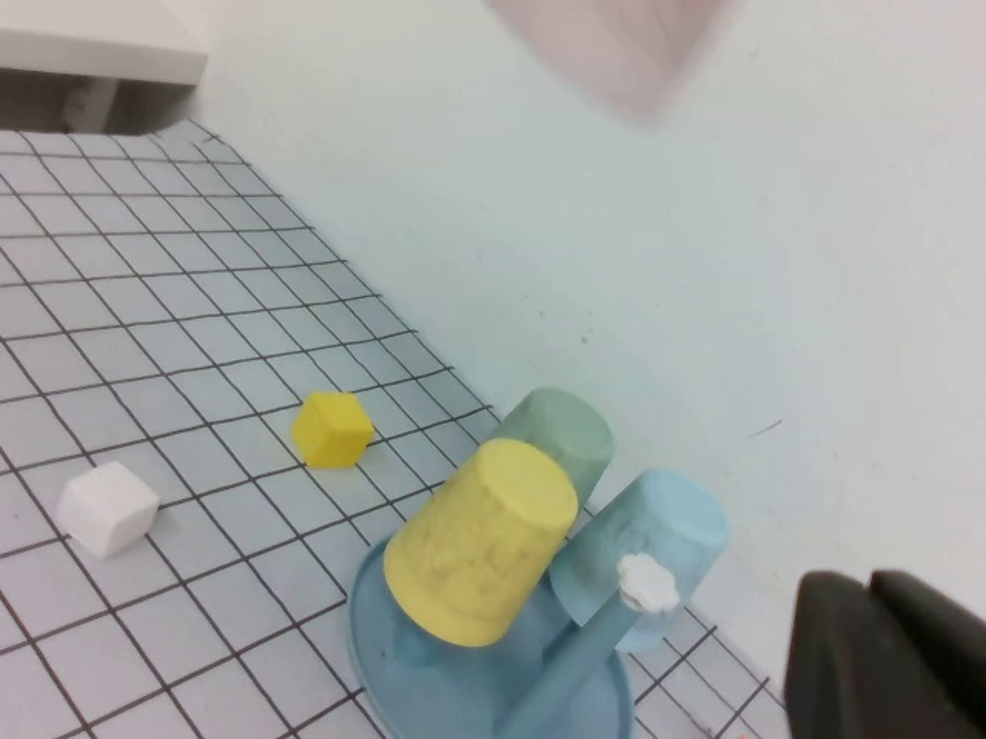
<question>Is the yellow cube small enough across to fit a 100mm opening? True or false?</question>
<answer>True</answer>
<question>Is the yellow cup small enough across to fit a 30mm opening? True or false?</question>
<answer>False</answer>
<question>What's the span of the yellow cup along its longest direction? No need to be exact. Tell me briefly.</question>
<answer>About 91mm, I think.</answer>
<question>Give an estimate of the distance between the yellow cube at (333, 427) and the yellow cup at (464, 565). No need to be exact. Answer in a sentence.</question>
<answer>I'd say 157mm.</answer>
